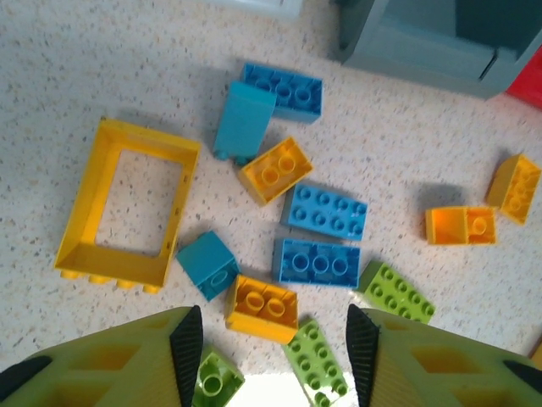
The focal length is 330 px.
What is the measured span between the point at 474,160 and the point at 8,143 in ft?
1.293

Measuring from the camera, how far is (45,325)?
21.0 cm

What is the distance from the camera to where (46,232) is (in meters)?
0.216

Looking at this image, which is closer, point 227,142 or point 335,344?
point 227,142

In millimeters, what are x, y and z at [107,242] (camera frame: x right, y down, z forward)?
(-112, 27, 226)

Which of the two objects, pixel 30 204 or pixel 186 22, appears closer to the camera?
pixel 30 204

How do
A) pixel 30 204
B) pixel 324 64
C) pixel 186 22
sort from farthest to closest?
pixel 324 64, pixel 186 22, pixel 30 204

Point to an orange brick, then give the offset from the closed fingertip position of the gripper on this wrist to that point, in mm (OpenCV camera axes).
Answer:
(263, 308), offset (-6, 39, 137)

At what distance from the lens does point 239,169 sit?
0.847ft

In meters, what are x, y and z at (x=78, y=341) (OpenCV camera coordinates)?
(-0.040, 0.029, 0.068)

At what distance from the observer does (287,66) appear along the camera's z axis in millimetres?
280

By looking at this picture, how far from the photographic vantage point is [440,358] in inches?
2.73

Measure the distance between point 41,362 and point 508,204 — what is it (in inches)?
14.37

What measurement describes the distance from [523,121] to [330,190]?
248 mm

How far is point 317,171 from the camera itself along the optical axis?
0.908 ft

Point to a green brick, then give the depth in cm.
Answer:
(318, 360), 24.9 cm

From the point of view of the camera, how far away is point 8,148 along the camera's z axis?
0.705 feet

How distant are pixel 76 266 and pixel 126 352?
15.7 cm

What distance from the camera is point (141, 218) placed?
0.767 feet
